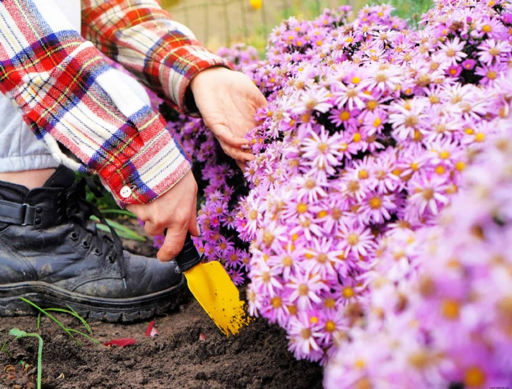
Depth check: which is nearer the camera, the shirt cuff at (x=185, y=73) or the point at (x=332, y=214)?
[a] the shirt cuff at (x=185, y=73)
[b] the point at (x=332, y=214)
[b]
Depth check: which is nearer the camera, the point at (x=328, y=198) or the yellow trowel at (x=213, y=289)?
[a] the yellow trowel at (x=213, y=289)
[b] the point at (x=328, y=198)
[b]
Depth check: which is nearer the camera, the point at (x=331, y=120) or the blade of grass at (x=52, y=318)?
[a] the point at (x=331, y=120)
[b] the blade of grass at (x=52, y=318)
[a]
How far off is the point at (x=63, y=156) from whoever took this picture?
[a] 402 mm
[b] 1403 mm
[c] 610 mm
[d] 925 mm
[d]
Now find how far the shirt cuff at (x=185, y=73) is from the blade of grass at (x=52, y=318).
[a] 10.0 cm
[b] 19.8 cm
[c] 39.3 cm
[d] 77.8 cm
[c]
